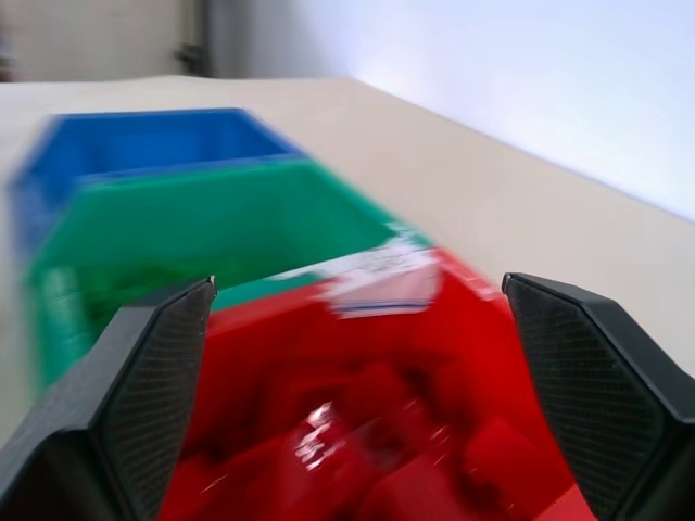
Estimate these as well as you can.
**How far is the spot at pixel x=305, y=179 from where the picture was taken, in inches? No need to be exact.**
Around 11 inches

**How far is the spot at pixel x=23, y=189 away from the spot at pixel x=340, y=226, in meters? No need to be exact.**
Around 0.22 meters

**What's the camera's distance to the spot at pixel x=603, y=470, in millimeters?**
Around 67 millimeters

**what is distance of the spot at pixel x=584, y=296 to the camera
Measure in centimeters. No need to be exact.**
Around 8 centimeters

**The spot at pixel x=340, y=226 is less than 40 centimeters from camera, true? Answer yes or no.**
Yes

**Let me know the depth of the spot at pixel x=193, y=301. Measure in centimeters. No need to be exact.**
Around 9 centimeters

